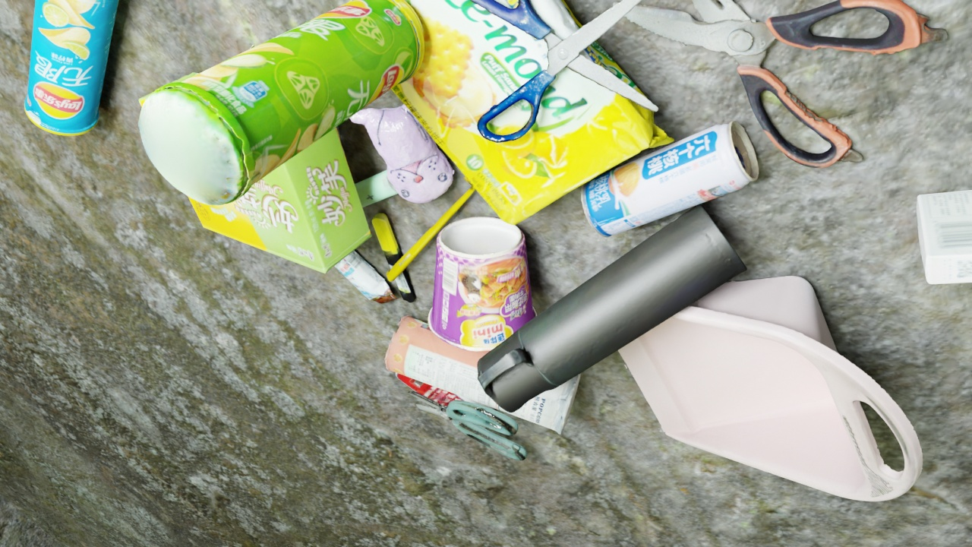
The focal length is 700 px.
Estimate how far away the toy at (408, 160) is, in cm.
65.5
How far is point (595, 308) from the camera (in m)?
0.568
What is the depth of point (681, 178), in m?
0.543
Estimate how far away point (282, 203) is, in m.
0.652
